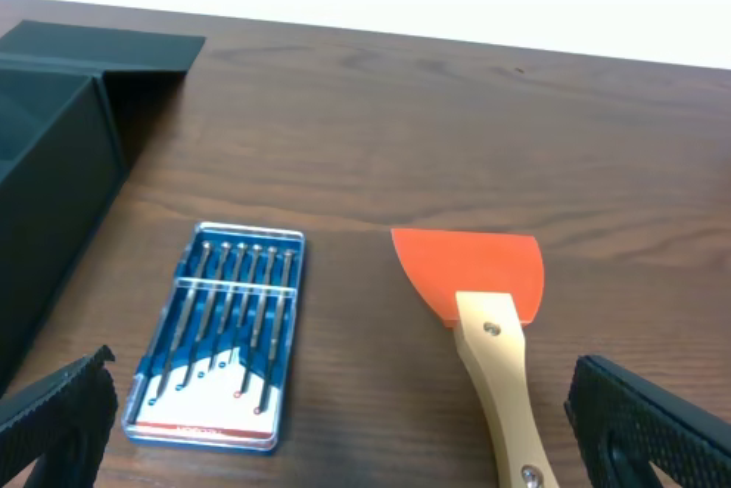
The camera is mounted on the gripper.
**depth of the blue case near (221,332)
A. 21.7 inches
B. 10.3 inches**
B.

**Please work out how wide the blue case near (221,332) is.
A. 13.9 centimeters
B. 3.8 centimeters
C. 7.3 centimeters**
C.

